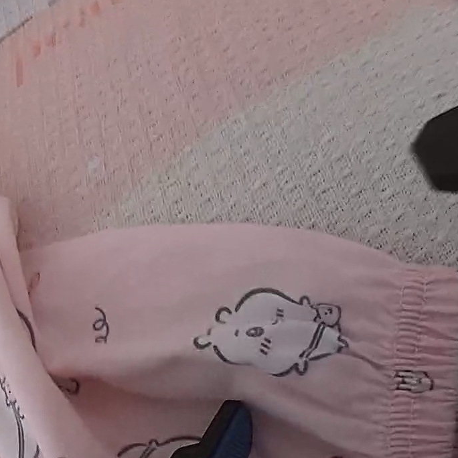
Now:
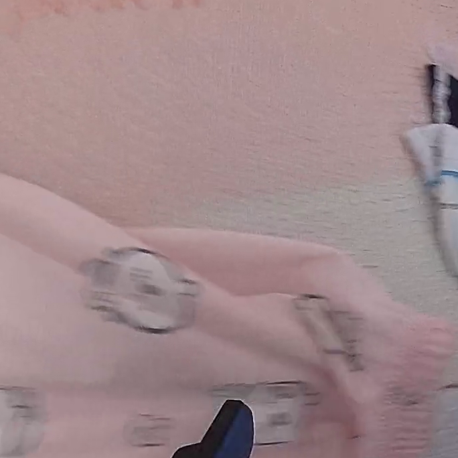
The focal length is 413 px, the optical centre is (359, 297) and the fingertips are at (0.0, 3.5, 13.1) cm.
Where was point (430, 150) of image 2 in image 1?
out of view
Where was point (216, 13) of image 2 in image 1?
out of view
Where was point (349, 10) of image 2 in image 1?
out of view
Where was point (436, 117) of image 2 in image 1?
out of view
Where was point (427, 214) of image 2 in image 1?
out of view
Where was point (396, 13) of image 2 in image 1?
out of view
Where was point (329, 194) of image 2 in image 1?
[366, 46]
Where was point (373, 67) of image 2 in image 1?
out of view
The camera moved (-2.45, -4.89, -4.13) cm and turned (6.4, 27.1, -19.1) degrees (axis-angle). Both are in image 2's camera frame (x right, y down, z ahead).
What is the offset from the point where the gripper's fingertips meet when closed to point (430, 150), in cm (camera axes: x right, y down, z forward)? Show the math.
In image 1: out of view, so can't triangulate
Depth by eye ~ 24.2 cm
Right of the camera ~ 4.5 cm
Down from the camera ~ -9.1 cm
From the fingertips = (right, down, depth) - fingertips = (4.5, -9.1, 24.2) - (0.0, 3.5, 13.1) = (4.5, -12.6, 11.1) cm
If I closed now, would that point be between the fingertips? no
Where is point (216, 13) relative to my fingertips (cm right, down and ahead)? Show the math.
In image 1: out of view, so can't triangulate
Depth by eye ~ 18.5 cm
Right of the camera ~ -8.2 cm
Down from the camera ~ -16.3 cm
From the fingertips = (right, down, depth) - fingertips = (-8.2, -16.3, 18.5) - (0.0, 3.5, 13.1) = (-8.2, -19.8, 5.4) cm
If I closed now, would that point be between the fingertips? no
